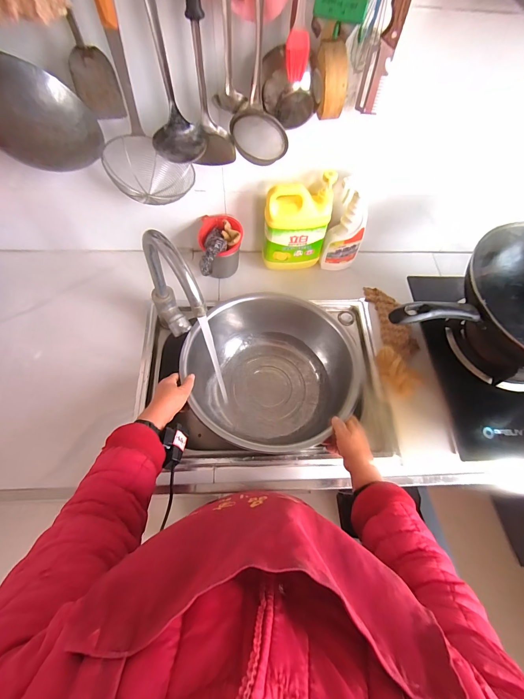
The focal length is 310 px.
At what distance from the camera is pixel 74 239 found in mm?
841

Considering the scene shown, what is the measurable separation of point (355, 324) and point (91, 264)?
0.687 m

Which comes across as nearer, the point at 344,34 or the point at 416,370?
the point at 344,34

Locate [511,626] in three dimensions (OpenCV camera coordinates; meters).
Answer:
(0.914, 1.016, 1.148)

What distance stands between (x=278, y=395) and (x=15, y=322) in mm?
670

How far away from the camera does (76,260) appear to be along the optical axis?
0.796m

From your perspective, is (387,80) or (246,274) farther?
(246,274)

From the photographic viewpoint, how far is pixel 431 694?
0.512ft

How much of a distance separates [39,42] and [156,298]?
1.398 ft

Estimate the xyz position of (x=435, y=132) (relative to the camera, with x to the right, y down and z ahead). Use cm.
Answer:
(36.4, -45.6, 65.8)

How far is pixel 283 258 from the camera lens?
0.775m

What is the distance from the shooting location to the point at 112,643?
0.157 metres

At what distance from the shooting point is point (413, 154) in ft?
2.257

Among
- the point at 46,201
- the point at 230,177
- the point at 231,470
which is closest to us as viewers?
the point at 231,470

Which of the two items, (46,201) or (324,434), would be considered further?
(46,201)

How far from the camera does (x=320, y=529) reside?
0.253 metres

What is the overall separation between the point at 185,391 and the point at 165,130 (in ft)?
1.408

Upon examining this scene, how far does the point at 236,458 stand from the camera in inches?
23.93

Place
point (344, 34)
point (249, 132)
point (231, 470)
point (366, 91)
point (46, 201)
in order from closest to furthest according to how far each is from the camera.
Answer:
point (344, 34) < point (366, 91) < point (249, 132) < point (231, 470) < point (46, 201)

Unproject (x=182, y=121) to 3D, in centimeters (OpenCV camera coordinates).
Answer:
(-12.5, -35.7, 49.1)

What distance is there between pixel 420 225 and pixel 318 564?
798 millimetres

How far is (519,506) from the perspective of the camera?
110.7cm

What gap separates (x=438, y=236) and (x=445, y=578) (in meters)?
0.718
